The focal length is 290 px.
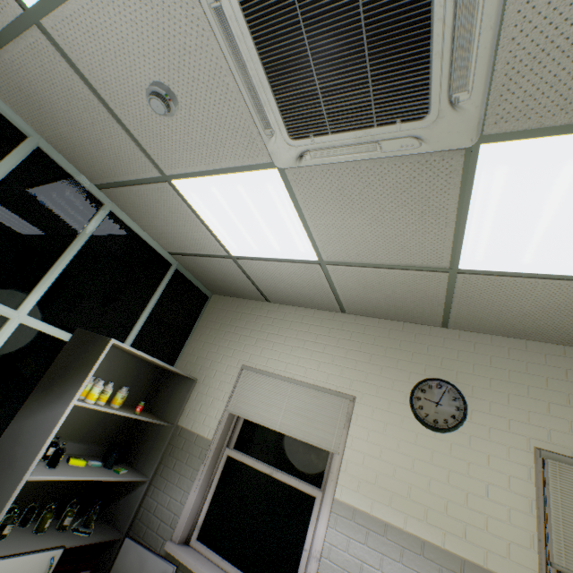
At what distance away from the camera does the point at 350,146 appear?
1.40 metres

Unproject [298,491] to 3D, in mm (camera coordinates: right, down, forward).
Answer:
(111, 1881, 2635)

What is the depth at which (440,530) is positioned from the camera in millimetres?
2082

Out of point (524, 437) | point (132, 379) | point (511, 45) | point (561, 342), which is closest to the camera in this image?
point (511, 45)

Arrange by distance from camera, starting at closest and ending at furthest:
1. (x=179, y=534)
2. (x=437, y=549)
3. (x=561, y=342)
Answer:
(x=437, y=549) → (x=561, y=342) → (x=179, y=534)

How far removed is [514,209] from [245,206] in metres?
1.66

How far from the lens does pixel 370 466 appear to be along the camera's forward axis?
8.00 feet

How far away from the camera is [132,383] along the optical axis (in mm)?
3170

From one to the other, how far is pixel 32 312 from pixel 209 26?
2519mm

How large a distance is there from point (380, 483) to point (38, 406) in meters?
2.82

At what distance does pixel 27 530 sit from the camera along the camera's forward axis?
2.23m

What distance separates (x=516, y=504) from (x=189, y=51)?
11.2 feet

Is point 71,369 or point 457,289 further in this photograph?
point 71,369

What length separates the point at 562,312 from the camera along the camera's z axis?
203 centimetres

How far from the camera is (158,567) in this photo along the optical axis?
252 centimetres

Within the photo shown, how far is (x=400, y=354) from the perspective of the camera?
111 inches

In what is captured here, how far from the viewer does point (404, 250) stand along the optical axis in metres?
2.02

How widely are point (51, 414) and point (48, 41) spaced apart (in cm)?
243

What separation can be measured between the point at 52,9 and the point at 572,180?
2.57m

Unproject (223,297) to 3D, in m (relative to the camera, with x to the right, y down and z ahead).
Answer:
(-0.91, 0.16, 4.12)

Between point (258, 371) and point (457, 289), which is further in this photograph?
point (258, 371)

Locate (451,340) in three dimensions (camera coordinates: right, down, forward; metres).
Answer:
(1.57, 0.52, 2.73)

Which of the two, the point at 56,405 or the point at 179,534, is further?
the point at 179,534
